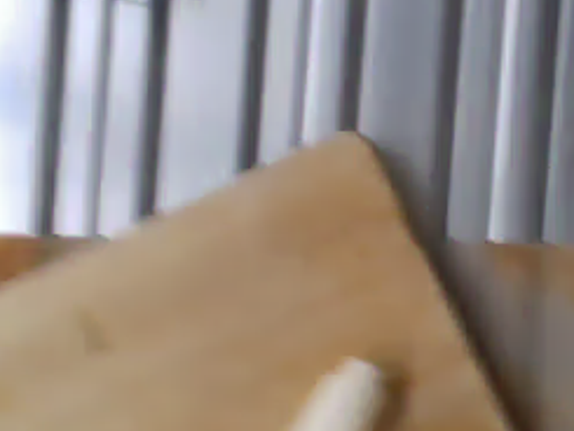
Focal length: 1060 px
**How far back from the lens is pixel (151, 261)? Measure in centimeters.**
approximately 41.9 cm

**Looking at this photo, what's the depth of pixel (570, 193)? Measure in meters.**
approximately 0.426 m

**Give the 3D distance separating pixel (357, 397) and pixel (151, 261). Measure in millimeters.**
approximately 96 mm

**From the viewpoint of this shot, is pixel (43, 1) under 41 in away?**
yes

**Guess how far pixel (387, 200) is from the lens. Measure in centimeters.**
approximately 41.2 cm

